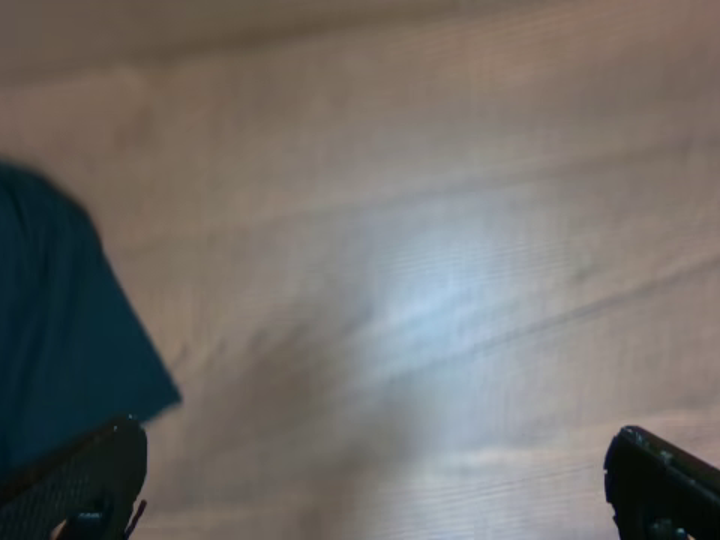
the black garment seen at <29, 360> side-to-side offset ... left by 27 cm
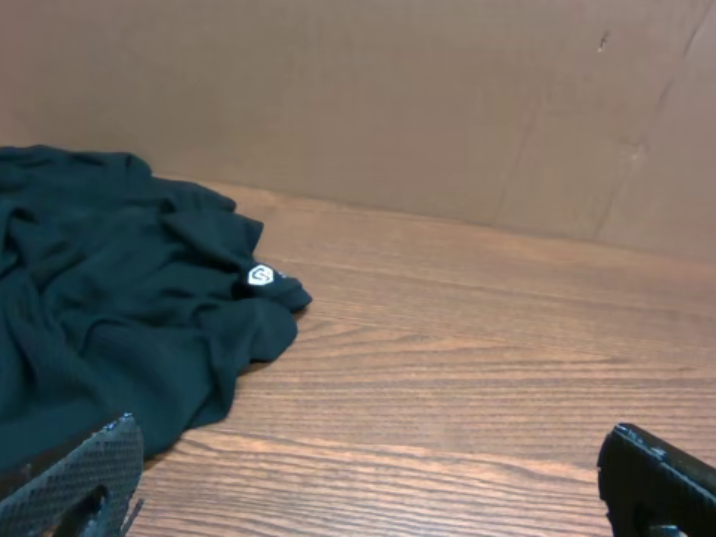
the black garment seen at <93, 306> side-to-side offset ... left by 19 cm
